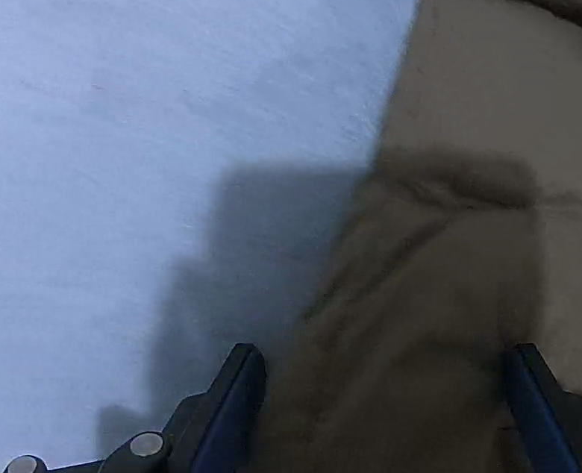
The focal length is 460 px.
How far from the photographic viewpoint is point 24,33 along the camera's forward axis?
0.135 m

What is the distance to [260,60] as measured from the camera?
146mm

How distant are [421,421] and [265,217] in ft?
0.229

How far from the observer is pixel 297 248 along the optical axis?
130mm

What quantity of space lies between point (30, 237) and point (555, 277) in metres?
0.147

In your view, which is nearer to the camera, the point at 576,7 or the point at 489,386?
the point at 489,386

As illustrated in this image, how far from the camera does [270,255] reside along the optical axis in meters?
0.128

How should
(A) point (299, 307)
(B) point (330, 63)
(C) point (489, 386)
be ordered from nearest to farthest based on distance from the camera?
(C) point (489, 386) < (A) point (299, 307) < (B) point (330, 63)

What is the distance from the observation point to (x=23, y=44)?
0.438 ft

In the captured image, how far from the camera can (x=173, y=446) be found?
0.076 metres

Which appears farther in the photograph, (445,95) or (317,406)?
(445,95)

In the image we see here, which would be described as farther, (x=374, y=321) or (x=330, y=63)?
(x=330, y=63)

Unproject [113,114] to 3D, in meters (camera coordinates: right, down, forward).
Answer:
(-0.057, -0.037, 0.132)

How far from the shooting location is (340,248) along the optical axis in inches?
5.01

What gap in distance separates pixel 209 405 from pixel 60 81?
4.41 inches

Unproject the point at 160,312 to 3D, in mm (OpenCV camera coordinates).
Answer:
(-36, 20, 119)

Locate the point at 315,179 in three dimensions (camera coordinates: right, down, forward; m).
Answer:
(0.007, -0.017, 0.137)

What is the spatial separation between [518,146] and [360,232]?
5.3cm

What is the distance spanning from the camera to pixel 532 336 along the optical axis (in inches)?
4.07

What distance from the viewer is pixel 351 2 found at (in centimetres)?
16.1

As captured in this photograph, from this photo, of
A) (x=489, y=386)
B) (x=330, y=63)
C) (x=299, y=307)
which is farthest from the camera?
(x=330, y=63)

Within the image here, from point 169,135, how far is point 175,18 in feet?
0.155

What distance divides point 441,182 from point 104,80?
111mm
